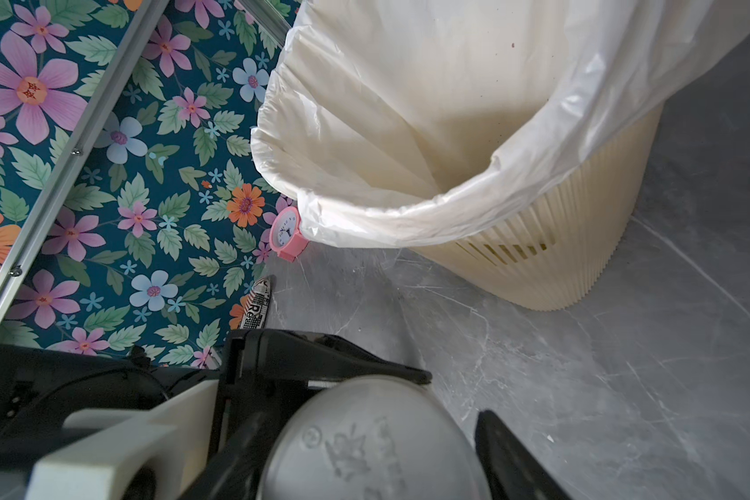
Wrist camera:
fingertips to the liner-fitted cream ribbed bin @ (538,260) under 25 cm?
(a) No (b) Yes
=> b
